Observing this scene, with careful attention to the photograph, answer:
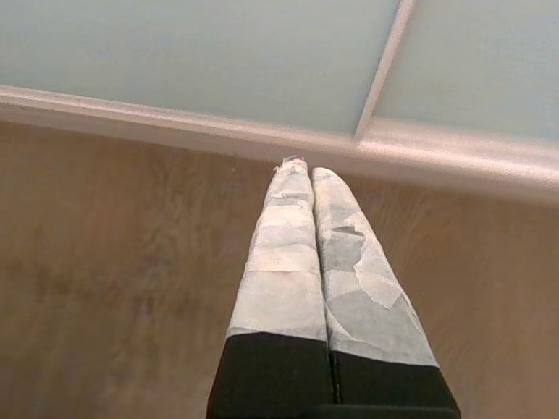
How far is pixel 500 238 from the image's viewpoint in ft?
2.605

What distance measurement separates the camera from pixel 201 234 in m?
0.761

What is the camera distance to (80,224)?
755 millimetres

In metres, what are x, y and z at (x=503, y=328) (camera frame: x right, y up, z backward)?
(0.350, -0.186, -0.735)

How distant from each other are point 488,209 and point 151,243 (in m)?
0.574

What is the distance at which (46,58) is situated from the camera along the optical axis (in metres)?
0.690

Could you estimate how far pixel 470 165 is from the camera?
2.476ft

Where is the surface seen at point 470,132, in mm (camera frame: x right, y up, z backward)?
(283, 114, -696)

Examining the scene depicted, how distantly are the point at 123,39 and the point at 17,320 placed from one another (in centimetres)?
44.4

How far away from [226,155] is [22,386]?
1.558ft

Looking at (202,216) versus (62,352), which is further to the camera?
(202,216)

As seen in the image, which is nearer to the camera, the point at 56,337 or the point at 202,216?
the point at 56,337

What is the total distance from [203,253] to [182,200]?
0.102 m

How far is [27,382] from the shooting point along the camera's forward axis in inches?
25.75

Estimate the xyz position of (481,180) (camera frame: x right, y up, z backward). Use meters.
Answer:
(0.340, 0.049, -0.792)

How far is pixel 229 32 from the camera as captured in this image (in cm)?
58.8

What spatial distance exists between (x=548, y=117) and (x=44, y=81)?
0.763 meters

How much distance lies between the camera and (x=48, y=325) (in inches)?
27.08

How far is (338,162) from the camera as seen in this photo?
0.795 m

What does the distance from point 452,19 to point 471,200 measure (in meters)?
0.387

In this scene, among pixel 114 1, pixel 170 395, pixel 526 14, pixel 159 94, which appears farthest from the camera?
pixel 159 94

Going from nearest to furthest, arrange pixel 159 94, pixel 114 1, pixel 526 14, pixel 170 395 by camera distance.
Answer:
pixel 526 14
pixel 114 1
pixel 170 395
pixel 159 94
